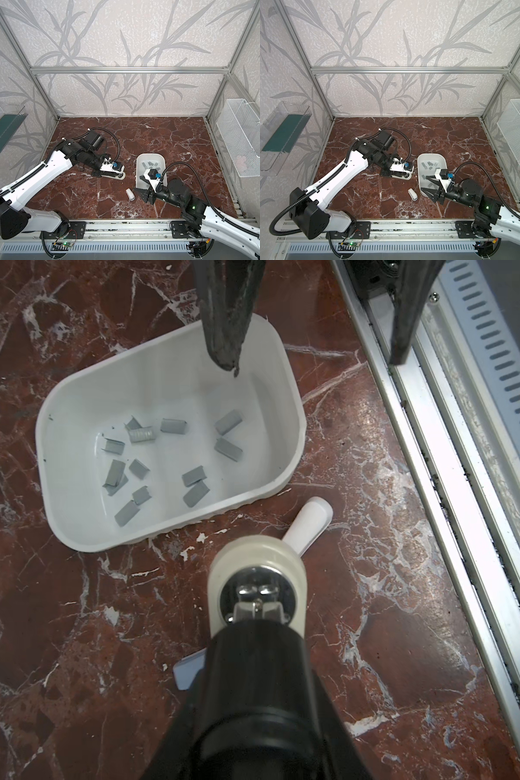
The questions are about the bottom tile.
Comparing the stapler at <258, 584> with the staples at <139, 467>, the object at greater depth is the staples.
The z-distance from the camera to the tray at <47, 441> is 28.5 centimetres.
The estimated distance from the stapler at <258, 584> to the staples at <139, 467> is 27.4 centimetres.
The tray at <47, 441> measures 17.0 centimetres across.
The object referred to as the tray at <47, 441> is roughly 24.8 centimetres long.
